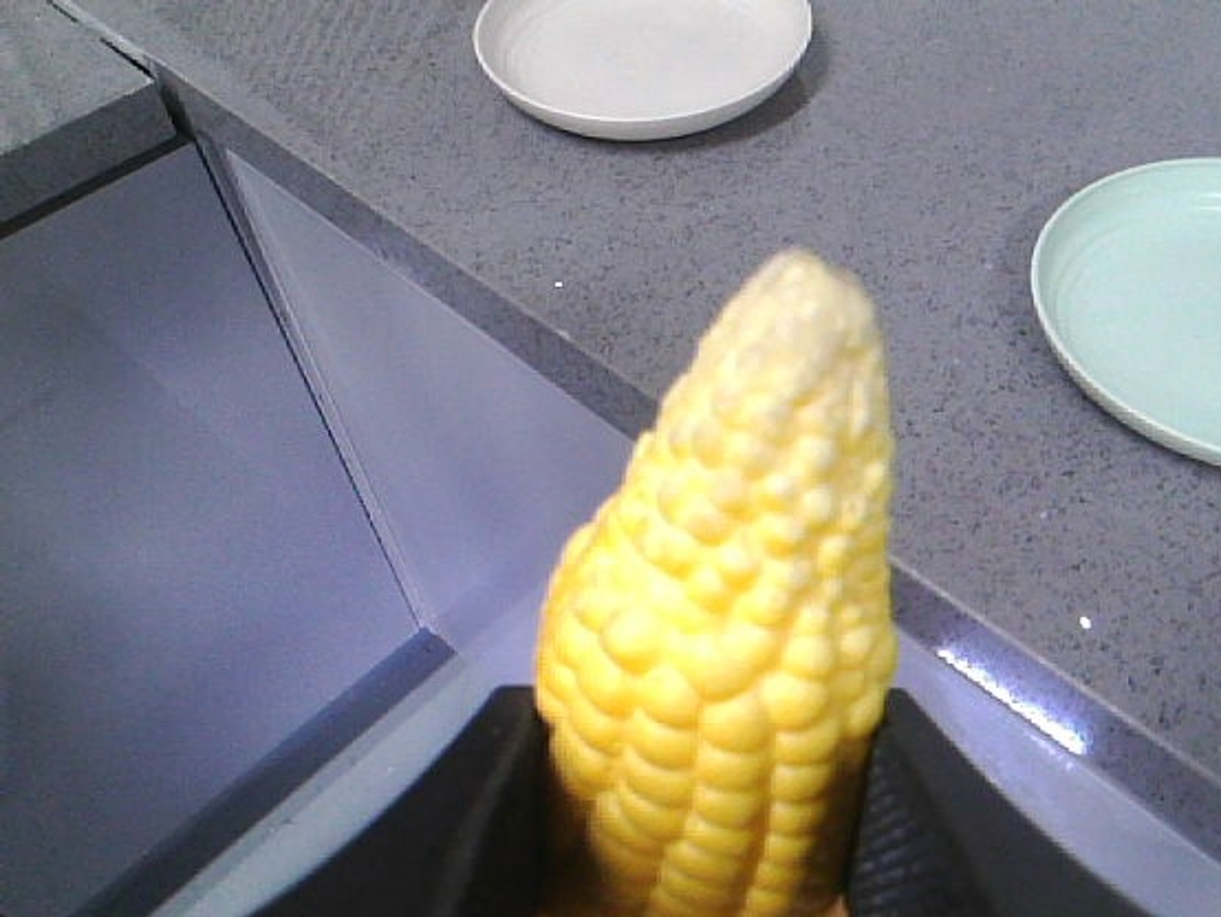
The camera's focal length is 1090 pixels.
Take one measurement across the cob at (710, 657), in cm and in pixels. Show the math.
Physical size ≈ 3.5 cm
Endpoints: (539, 644), (891, 672)
Size in pixels = √((891 - 539)² + (672 - 644)²) = 353 px
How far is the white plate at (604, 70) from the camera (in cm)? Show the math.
Physical size ≈ 17.7 cm
Endpoints: (485, 70), (790, 70)
Size in pixels = 790 - 485 = 305 px
Depth = focal length · physical size / size in pixels = 1090 · 17.7 / 305 = 63.3 cm
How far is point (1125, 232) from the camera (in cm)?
55.6
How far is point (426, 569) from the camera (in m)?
1.11
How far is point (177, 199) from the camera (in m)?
0.76
